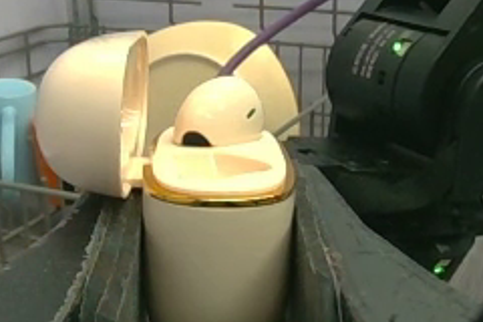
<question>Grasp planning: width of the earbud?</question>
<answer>1.5 centimeters</answer>
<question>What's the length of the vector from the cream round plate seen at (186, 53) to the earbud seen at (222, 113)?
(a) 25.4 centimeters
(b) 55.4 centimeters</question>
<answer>b</answer>
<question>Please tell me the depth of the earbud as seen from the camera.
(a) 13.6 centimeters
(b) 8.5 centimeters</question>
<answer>a</answer>
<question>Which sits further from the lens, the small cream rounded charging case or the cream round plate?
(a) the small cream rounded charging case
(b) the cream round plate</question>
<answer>b</answer>
